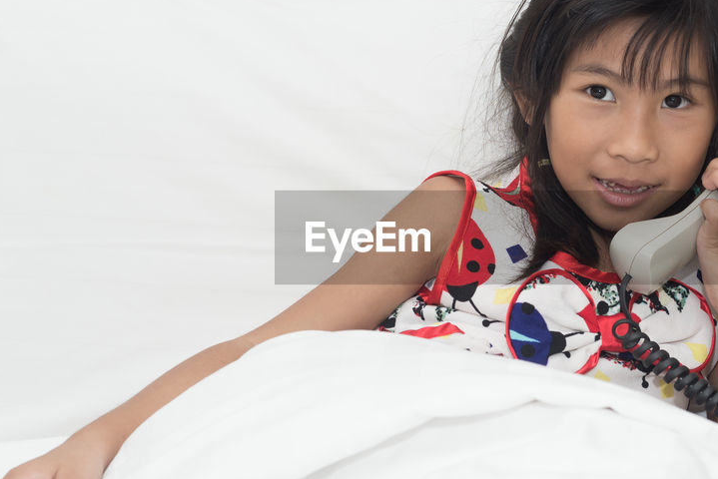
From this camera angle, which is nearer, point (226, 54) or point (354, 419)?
point (354, 419)

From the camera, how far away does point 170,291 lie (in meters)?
1.03

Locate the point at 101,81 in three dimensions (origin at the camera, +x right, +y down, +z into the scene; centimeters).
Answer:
(-29, -18, 106)

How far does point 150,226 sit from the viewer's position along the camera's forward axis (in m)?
1.04

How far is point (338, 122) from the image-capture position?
3.36ft

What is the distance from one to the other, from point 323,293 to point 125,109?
12.8 inches

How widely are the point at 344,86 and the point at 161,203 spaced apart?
0.80 feet

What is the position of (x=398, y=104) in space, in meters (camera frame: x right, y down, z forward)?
(0.05, -0.15, 1.02)

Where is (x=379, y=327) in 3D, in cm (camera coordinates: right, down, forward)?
(2, 9, 96)

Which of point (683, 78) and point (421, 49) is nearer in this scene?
point (683, 78)

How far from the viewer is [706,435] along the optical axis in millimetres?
594

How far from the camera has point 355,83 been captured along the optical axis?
3.35 feet

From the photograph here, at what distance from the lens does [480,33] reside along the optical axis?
1.01 m

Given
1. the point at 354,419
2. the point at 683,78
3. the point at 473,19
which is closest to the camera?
the point at 354,419

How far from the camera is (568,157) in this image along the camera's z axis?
0.86m

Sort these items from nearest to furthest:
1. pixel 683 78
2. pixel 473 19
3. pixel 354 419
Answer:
pixel 354 419, pixel 683 78, pixel 473 19

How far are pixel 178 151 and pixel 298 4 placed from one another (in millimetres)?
217

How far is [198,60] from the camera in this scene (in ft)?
3.44

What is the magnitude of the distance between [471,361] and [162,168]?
0.52 meters

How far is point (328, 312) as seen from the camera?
0.92 meters

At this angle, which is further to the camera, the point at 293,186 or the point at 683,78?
the point at 293,186

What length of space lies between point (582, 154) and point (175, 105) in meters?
0.47

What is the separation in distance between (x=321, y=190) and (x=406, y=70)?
0.55 feet
